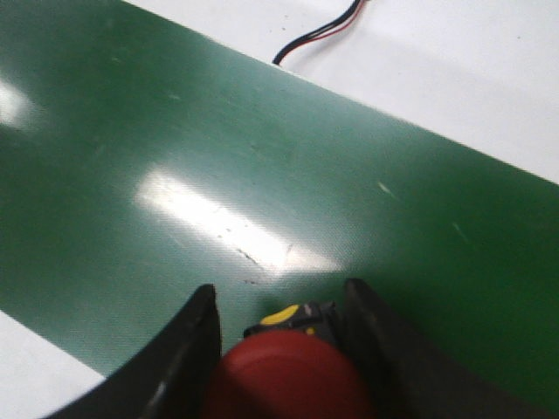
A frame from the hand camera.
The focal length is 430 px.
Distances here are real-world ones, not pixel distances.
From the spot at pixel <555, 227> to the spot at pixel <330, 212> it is 8.4 cm.
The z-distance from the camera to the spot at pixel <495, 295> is 16.0 cm.
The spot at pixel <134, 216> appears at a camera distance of 18.1 cm.
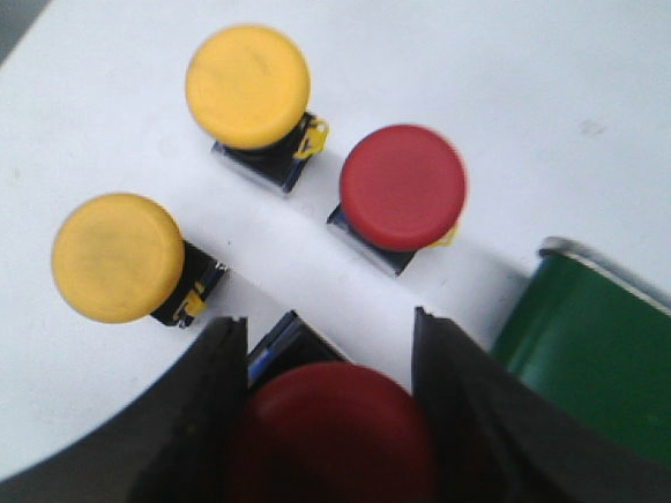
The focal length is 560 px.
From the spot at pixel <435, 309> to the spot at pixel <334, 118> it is 9.5 cm.
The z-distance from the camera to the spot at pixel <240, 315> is 24.1 cm.
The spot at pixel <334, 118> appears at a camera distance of 25.2 cm.
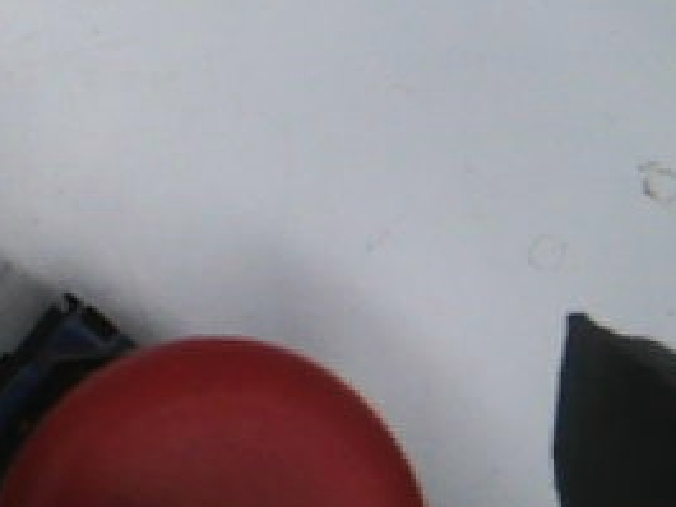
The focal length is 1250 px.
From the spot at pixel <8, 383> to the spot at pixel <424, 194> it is 7.3 cm.
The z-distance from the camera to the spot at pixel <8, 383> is 15.6 cm.
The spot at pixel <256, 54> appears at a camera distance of 18.9 cm.
